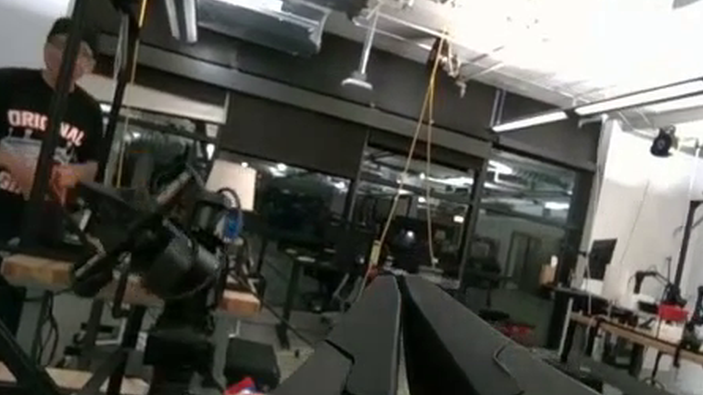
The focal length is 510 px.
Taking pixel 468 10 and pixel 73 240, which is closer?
pixel 73 240

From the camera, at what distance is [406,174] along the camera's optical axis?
4.980 m

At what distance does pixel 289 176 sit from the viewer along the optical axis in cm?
480.8

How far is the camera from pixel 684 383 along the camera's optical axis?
316.0 centimetres

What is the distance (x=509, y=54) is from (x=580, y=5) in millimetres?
890

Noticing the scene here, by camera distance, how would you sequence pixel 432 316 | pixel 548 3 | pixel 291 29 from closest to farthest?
pixel 432 316 → pixel 548 3 → pixel 291 29

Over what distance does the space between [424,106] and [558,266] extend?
198.9cm

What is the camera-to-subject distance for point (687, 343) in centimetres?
308.5

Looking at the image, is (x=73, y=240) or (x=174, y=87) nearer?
(x=73, y=240)

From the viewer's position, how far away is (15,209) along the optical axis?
5.808 ft

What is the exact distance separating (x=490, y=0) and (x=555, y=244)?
2499 mm

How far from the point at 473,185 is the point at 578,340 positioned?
1915mm

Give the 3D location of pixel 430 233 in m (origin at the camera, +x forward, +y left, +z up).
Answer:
(4.954, -0.757, -0.342)

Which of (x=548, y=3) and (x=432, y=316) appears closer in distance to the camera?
(x=432, y=316)

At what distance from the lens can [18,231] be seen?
5.740 ft

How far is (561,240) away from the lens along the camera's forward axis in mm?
5122

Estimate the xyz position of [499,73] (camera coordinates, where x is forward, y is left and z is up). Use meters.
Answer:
(4.682, -1.336, 1.109)

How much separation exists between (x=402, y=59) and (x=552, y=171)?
1865 millimetres

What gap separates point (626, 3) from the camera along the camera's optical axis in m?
3.428

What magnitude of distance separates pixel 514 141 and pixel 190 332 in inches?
192.41

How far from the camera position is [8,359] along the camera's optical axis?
0.622m

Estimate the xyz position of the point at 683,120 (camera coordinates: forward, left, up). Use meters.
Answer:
(4.512, -2.926, 0.675)

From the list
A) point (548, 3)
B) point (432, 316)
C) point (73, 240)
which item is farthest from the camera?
point (548, 3)
